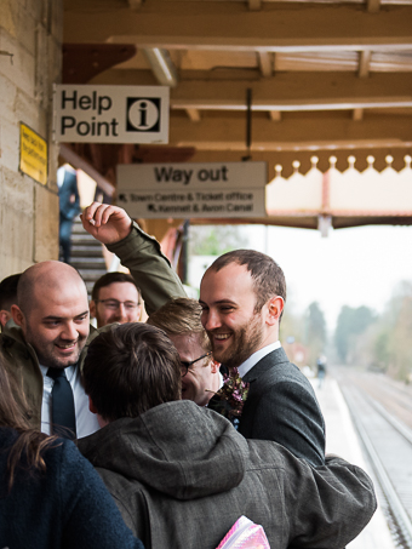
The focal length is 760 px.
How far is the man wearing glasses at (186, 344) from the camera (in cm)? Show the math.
Endpoints: (168, 302), (211, 398)
Actual span ≈ 34.7 cm
Span in the image = √((211 − 168)² + (398 − 302)²) = 105 px
Distance from the camera = focal length × actual span / span in the image = 760 × 34.7 / 105 = 251.2 cm
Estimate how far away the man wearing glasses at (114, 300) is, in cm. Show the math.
Endpoints: (117, 271), (117, 322)
Actual span ≈ 26.3 cm
Span in the image = 322 − 271 = 51 px
Distance from the camera = focal length × actual span / span in the image = 760 × 26.3 / 51 = 391.9 cm
